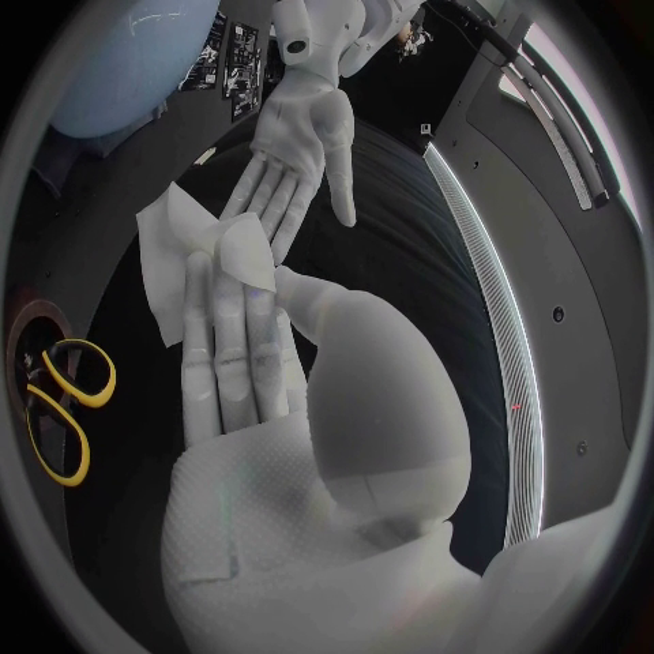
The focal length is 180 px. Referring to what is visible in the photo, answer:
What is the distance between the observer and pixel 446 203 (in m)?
1.552

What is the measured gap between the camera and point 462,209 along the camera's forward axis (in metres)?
1.346

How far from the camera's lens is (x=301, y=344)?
0.559 metres

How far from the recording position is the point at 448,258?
1098mm

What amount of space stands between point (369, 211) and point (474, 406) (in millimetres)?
1019

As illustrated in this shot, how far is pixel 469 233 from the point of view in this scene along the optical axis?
127.5 centimetres

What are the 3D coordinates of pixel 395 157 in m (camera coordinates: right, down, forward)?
(0.760, -1.398, 1.488)

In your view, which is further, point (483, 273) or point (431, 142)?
point (431, 142)

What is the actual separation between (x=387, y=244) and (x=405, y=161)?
4.557 ft

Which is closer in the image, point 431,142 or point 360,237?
point 360,237

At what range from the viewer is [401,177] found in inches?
51.62

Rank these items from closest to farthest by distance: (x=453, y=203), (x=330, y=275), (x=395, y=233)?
(x=330, y=275) → (x=395, y=233) → (x=453, y=203)

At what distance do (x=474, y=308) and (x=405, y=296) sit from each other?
0.701 metres

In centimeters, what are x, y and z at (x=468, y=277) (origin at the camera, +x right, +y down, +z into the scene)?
(111.7, -30.1, 111.7)

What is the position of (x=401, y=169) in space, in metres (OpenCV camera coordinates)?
(0.751, -1.193, 1.396)

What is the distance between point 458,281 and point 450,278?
0.107 meters

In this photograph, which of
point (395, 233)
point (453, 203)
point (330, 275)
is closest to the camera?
point (330, 275)

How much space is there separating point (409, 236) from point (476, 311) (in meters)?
0.640

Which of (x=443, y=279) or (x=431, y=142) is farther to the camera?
(x=431, y=142)

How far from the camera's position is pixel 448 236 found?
1.241 metres

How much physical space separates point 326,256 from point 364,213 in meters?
0.395

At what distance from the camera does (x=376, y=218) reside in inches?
36.69

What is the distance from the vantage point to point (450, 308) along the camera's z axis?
89.2cm
